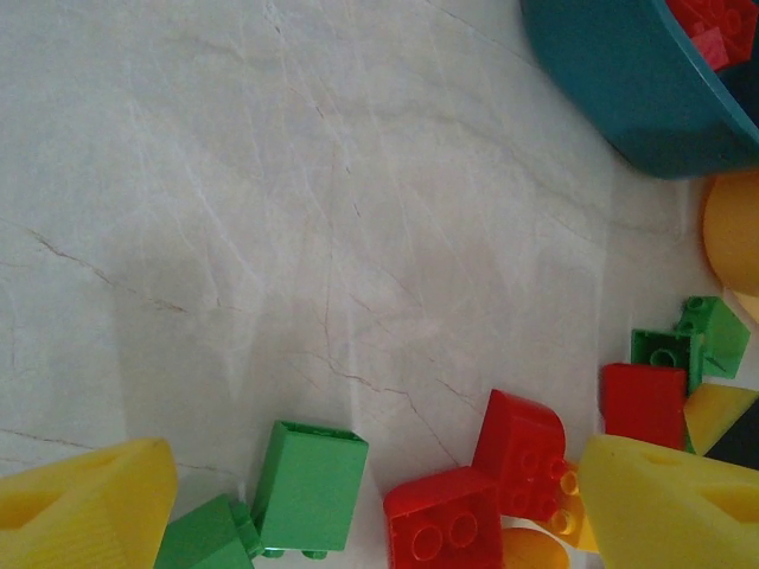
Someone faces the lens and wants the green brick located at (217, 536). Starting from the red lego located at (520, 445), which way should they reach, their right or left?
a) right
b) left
a
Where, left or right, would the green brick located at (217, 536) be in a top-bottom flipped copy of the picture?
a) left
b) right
a
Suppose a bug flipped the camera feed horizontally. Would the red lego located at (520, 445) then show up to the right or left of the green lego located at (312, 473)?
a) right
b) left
b
